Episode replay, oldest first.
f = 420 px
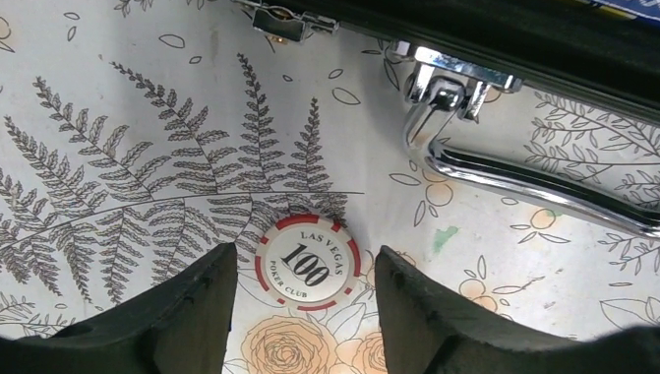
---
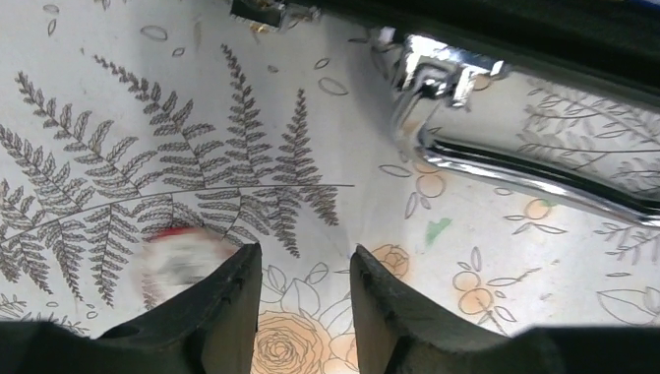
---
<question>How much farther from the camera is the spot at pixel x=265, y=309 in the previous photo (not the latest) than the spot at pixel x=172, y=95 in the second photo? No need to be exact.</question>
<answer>28 mm</answer>
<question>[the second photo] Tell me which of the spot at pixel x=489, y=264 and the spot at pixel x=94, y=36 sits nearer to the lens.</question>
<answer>the spot at pixel x=94, y=36</answer>
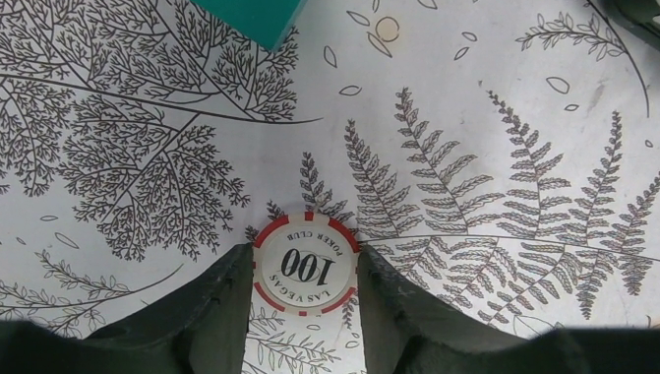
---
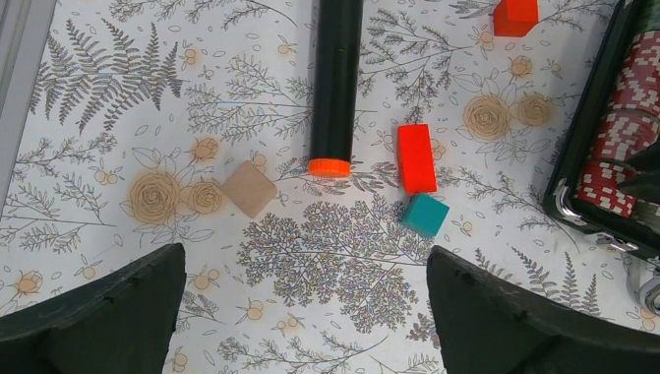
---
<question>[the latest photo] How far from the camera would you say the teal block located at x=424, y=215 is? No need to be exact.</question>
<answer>roughly 318 mm</answer>
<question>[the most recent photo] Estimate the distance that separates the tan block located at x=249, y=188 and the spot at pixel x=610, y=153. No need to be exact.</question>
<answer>roughly 266 mm</answer>
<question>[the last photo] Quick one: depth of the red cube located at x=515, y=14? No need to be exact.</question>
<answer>roughly 351 mm</answer>
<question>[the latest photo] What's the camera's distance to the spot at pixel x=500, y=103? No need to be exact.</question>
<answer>roughly 363 mm</answer>
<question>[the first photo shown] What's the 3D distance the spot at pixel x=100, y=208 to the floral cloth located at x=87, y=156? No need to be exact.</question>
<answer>roughly 20 mm</answer>
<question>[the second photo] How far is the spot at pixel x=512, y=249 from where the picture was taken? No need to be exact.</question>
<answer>roughly 158 mm</answer>
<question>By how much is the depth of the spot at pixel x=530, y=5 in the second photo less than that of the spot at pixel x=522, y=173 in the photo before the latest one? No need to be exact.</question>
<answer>56 mm</answer>
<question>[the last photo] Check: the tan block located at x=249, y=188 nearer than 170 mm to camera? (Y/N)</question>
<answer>N</answer>
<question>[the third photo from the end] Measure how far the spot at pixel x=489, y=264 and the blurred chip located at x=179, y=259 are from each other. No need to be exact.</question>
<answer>roughly 118 mm</answer>
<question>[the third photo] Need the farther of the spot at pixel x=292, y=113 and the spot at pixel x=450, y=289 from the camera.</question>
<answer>the spot at pixel x=450, y=289</answer>
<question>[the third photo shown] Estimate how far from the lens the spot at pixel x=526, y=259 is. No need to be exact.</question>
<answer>roughly 158 mm</answer>
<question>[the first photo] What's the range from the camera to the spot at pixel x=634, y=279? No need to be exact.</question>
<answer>roughly 163 mm</answer>
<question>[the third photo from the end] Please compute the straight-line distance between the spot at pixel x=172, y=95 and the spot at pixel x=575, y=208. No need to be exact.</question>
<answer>roughly 144 mm</answer>
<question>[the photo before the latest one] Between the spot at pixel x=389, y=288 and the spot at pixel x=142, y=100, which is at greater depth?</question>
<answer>the spot at pixel x=142, y=100</answer>
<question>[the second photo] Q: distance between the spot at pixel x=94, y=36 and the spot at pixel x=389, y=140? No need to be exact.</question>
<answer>roughly 102 mm</answer>
